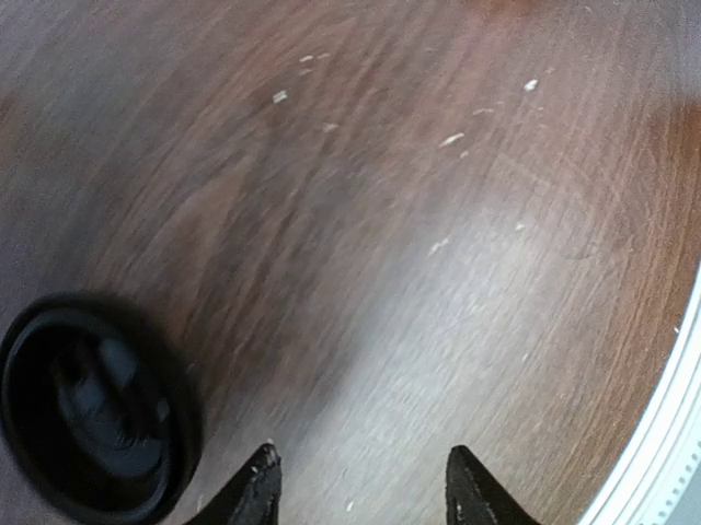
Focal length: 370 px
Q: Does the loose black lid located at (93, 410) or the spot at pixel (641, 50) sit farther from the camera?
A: The spot at pixel (641, 50)
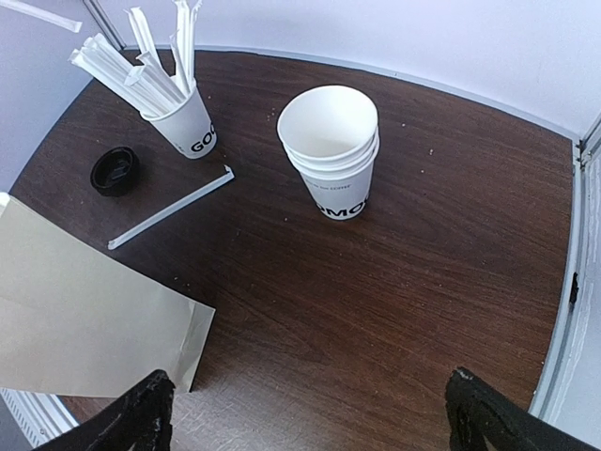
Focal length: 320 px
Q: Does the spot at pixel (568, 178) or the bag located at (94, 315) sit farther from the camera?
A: The spot at pixel (568, 178)
